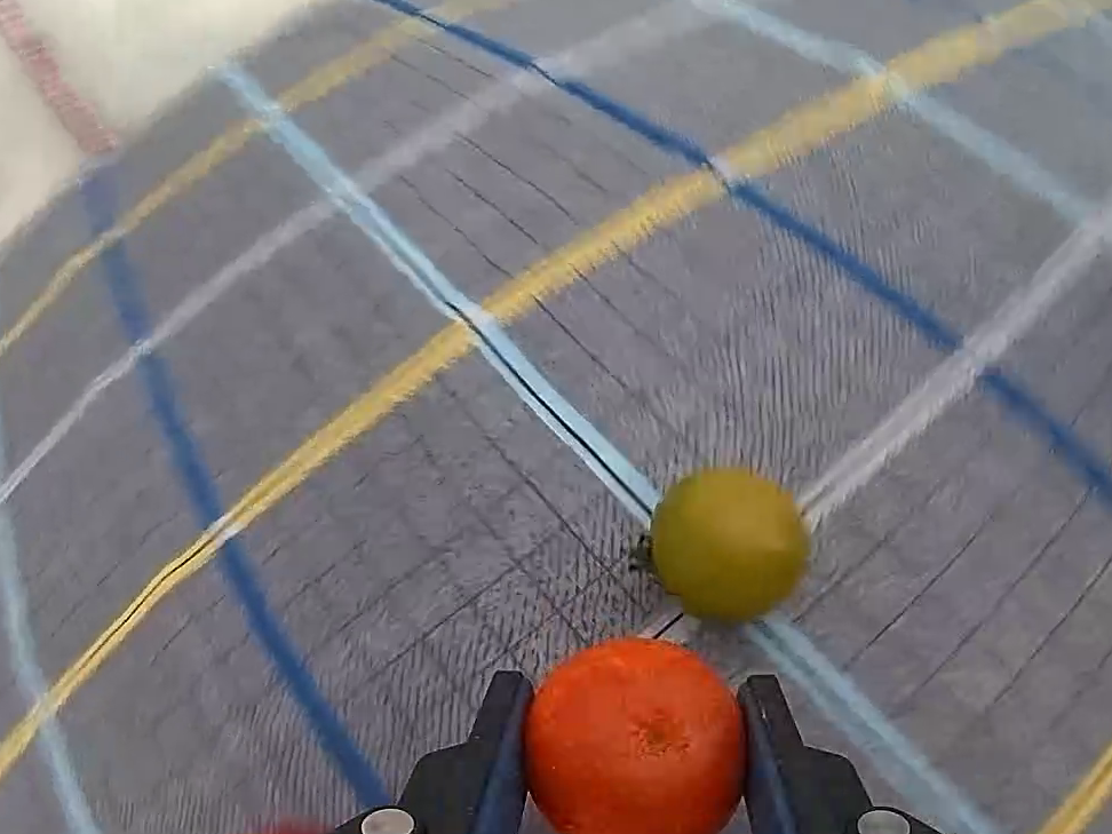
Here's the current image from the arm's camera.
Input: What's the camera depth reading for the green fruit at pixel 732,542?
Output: 14.8 cm.
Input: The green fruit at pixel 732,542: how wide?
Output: 3.5 cm.
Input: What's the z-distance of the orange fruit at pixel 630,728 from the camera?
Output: 10.2 cm.
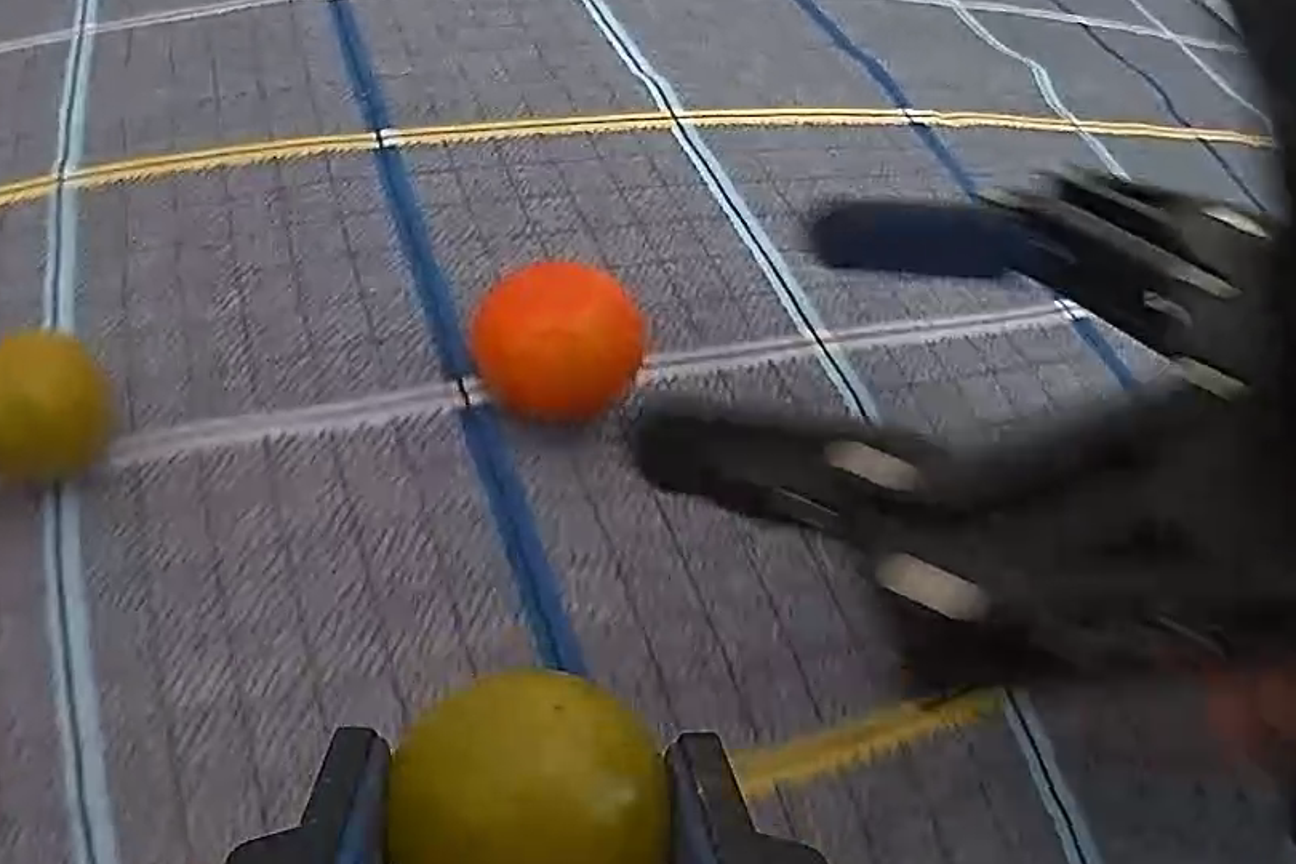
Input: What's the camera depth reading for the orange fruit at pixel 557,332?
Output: 22.2 cm.
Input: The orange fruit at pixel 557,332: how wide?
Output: 4.1 cm.
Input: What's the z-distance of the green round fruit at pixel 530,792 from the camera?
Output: 10.6 cm.
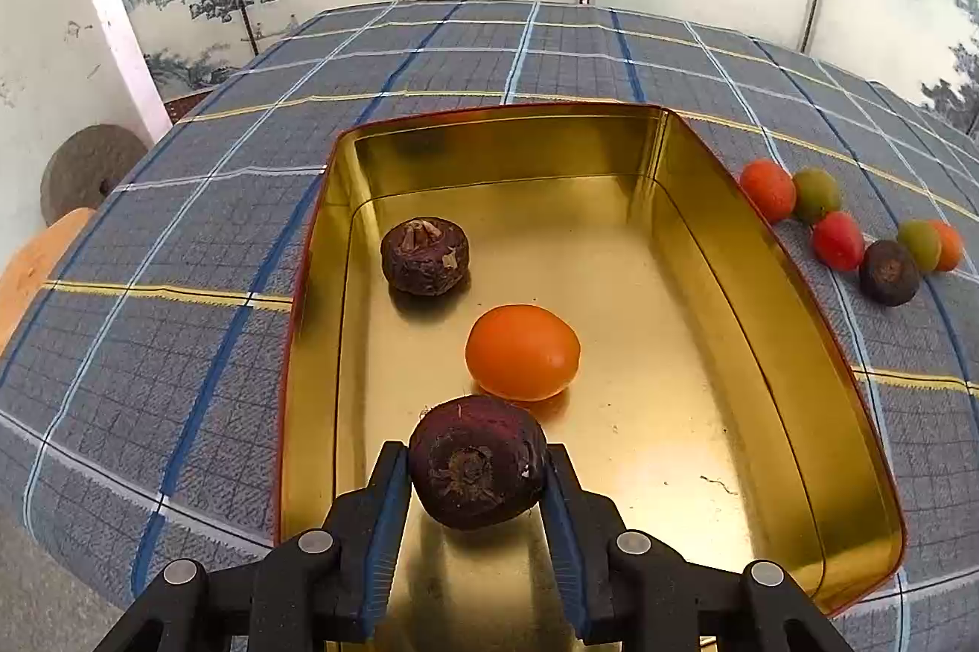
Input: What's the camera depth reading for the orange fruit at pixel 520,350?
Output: 14.9 cm.
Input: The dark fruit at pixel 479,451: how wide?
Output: 3.6 cm.
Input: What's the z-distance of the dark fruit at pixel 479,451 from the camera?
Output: 11.1 cm.
